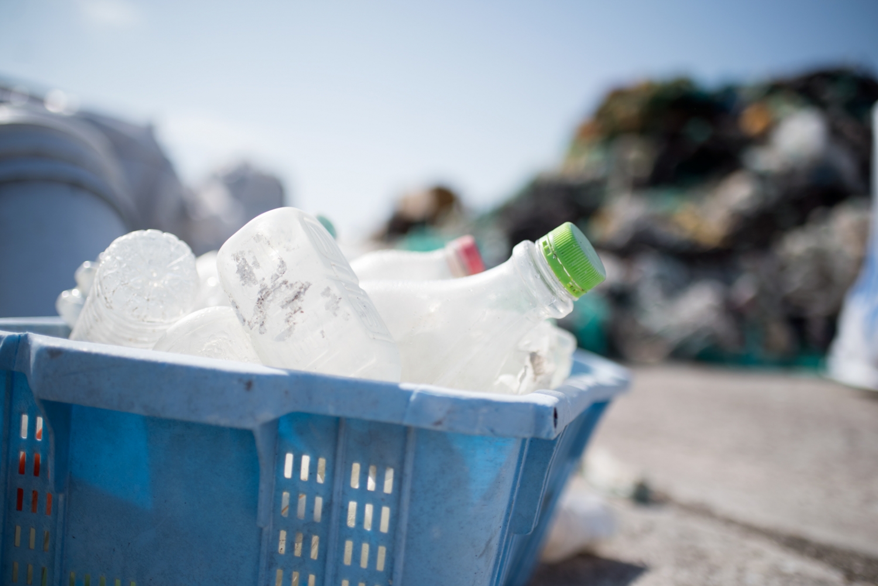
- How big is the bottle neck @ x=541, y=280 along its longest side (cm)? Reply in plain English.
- 3.7 centimeters end to end.
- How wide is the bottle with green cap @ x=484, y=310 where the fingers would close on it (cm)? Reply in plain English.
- Approximately 5.3 centimeters.
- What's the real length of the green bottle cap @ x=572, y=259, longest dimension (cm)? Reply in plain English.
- It's 2.9 centimeters long.
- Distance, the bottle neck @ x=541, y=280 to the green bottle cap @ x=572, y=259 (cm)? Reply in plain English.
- Roughly 1.9 centimeters.
